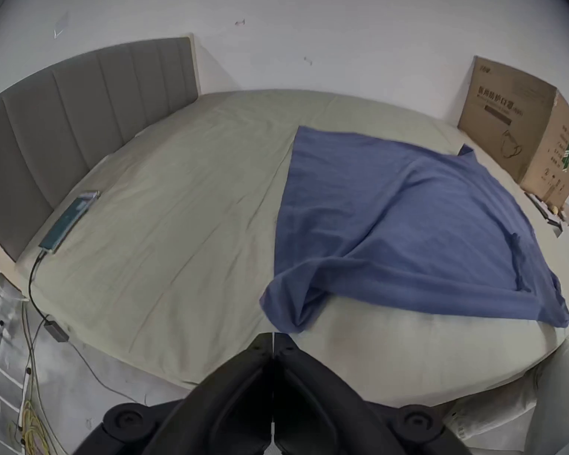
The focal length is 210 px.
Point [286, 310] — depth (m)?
0.169 m
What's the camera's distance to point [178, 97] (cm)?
75.9 cm
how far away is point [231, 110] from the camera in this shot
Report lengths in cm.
64.1 cm
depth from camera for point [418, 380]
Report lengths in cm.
13.4 cm
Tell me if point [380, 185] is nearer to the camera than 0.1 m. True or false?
false
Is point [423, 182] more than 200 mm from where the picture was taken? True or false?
true
